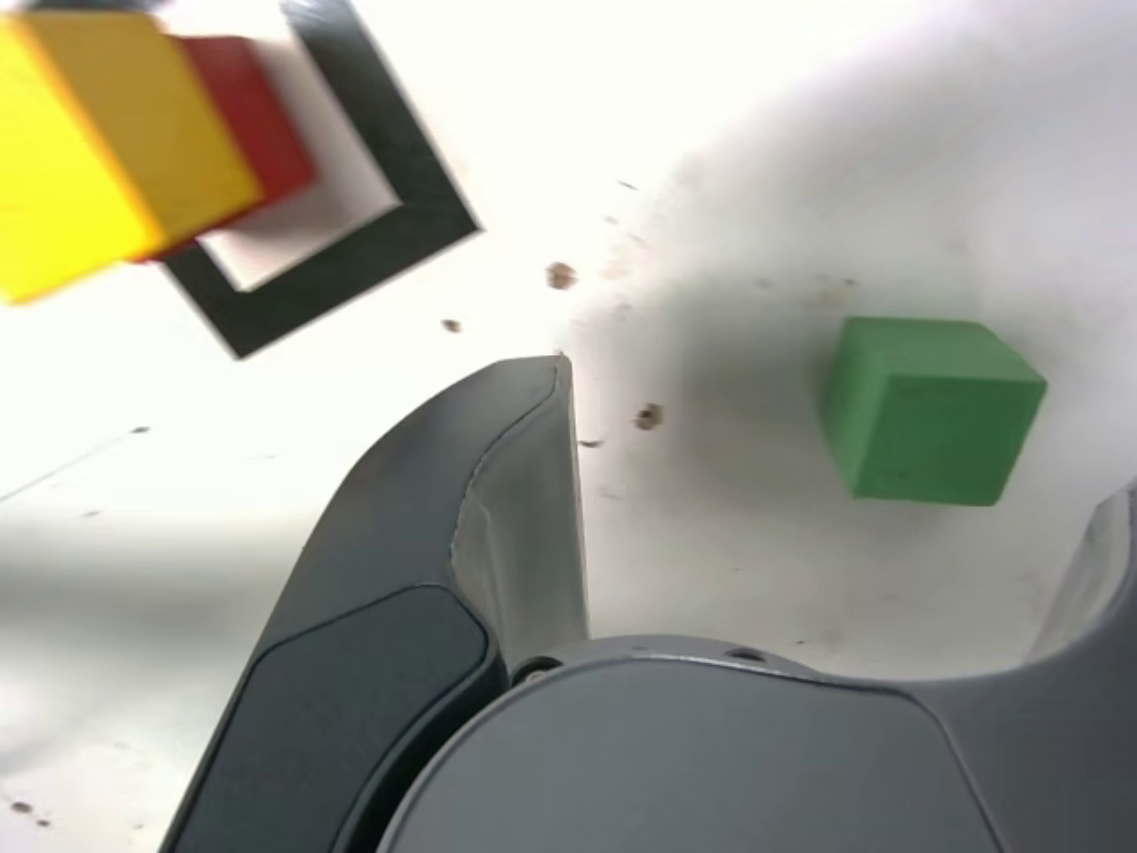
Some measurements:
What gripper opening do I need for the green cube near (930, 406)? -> 2.3 in
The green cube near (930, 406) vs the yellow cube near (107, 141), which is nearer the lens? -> the yellow cube
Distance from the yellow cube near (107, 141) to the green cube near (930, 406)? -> 7.5 in
